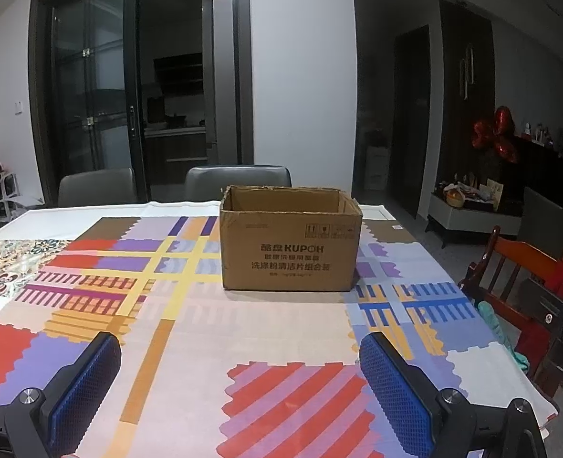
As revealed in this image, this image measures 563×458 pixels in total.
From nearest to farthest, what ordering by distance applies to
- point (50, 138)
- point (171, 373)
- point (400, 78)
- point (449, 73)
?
point (171, 373), point (50, 138), point (449, 73), point (400, 78)

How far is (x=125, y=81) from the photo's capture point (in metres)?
1.479

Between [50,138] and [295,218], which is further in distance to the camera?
[50,138]

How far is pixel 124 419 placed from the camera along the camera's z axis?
0.824ft

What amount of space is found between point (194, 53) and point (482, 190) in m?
3.555

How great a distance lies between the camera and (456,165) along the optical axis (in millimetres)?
2417

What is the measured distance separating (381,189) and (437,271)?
3.406m

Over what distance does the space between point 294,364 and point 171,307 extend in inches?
9.00

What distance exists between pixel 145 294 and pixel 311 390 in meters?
0.338

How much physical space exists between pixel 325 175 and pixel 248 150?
46.8cm

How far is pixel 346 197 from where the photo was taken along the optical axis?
554 millimetres

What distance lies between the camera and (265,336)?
1.344ft

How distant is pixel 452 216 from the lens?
2209mm

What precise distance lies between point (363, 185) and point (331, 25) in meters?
2.611

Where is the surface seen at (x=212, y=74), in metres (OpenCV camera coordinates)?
(-0.405, -0.993, 1.656)

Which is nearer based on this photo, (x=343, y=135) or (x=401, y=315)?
(x=401, y=315)

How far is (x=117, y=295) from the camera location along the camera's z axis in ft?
1.545

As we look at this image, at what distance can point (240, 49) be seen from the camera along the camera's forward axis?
1406mm

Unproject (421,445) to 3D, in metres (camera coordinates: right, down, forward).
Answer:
(0.040, 0.056, 0.056)

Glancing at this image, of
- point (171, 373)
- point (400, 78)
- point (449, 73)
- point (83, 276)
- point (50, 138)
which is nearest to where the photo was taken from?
point (171, 373)

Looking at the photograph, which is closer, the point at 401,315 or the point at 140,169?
the point at 401,315

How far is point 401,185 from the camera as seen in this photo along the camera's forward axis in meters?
3.385

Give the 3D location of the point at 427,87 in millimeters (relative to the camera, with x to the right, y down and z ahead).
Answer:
(1542, -1452, 2504)
